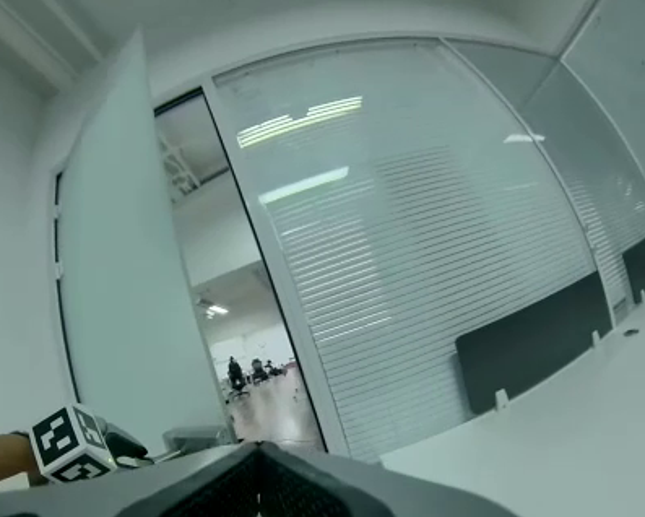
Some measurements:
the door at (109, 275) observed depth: 69.9 centimeters
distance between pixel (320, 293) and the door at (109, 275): 77.7 centimeters
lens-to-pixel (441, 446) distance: 52.1 centimeters
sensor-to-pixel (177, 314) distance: 67.4 centimeters
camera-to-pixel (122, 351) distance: 61.7 centimeters
